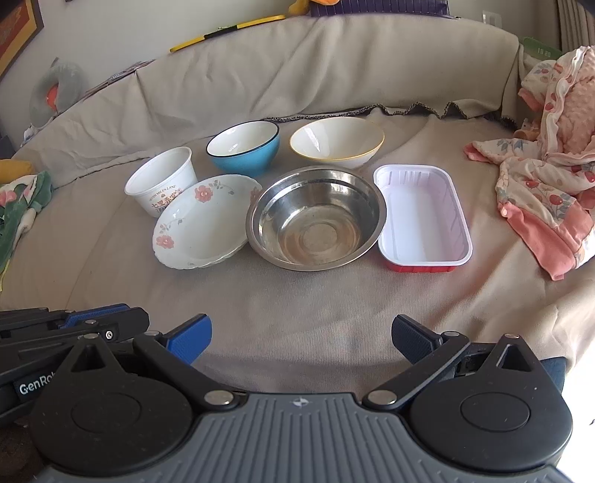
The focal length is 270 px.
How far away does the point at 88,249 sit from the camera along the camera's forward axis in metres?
0.507

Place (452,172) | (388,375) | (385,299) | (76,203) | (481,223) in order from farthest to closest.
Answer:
(76,203), (452,172), (481,223), (385,299), (388,375)

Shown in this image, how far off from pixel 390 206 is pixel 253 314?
0.793ft

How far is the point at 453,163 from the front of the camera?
0.435 metres

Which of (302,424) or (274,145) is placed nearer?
(302,424)

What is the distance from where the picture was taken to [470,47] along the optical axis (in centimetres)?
47.3

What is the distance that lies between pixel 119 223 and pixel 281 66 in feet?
1.792

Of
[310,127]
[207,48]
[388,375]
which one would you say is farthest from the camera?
[207,48]

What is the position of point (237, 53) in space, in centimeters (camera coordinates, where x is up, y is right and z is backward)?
(51.3, -16.4, -57.6)

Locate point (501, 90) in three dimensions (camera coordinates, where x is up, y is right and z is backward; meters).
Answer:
(0.429, 0.539, -0.505)

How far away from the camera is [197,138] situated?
74.9 centimetres

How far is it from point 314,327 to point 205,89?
0.691 m

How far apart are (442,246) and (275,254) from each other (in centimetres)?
21.8

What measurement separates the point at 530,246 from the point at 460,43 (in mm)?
569

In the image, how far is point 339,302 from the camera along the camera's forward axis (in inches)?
12.69

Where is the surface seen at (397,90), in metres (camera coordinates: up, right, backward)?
(0.409, 0.247, -0.594)

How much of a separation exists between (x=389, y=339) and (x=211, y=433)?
275mm

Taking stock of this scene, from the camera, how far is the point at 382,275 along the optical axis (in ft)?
1.083

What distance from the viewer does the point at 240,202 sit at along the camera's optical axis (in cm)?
44.1

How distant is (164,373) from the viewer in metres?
0.064

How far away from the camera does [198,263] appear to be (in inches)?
14.60

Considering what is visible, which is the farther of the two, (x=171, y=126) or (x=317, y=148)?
(x=171, y=126)
